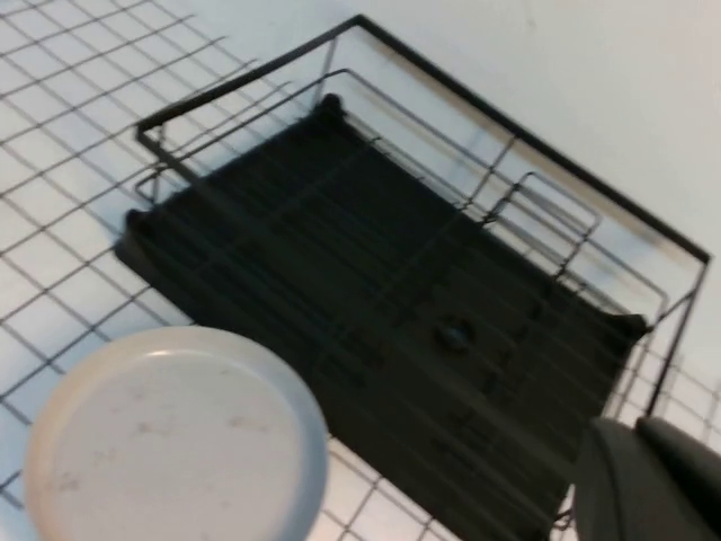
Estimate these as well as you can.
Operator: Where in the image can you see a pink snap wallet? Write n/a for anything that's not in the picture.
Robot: n/a
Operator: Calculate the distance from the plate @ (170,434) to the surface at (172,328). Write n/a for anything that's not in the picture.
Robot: Somewhere around 8 cm.
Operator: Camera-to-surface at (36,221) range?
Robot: 56 cm.
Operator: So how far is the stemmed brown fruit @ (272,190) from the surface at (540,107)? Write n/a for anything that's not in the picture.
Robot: n/a
